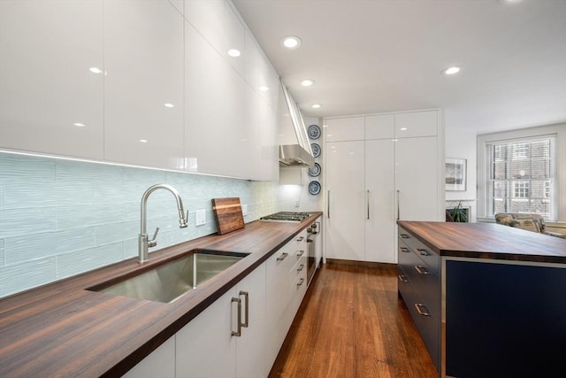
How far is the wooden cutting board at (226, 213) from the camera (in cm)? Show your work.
Edges: (224, 197), (230, 232)
Physical size ≈ 29.0 cm
Size in pixels = √((230 - 224)² + (232 - 197)²) = 36 px
Focal length ≈ 240 px
Depth = focal length × physical size / size in pixels = 240 × 29.0 / 36 = 193.3 cm
